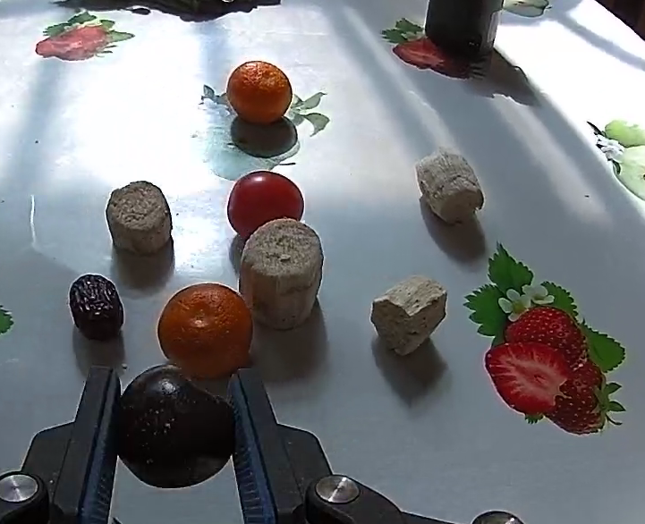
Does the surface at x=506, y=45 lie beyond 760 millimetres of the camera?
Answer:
no
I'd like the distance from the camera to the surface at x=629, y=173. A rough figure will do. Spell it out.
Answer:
three hundred nine millimetres
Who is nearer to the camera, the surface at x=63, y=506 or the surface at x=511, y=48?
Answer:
the surface at x=63, y=506
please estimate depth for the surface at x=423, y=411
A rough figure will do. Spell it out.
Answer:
one hundred ninety-two millimetres
